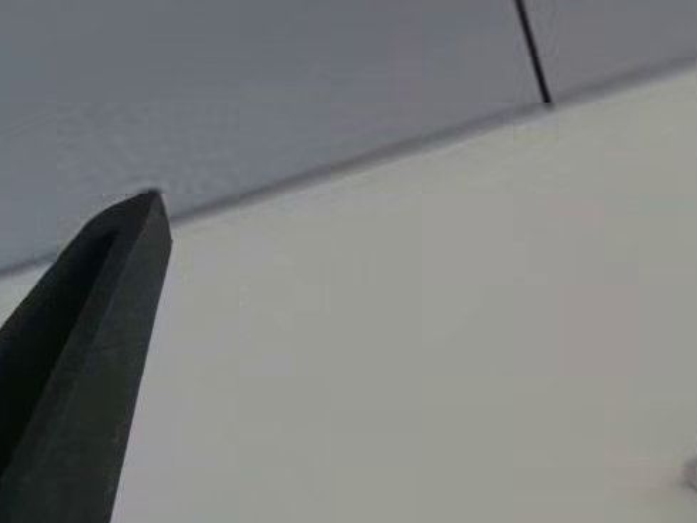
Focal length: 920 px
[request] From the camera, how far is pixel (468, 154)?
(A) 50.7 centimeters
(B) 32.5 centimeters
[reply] (A) 50.7 centimeters
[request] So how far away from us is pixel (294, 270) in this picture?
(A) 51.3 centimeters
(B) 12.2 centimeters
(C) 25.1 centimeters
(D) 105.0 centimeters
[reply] (A) 51.3 centimeters
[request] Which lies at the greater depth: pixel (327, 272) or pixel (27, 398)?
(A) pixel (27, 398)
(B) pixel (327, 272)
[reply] (B) pixel (327, 272)
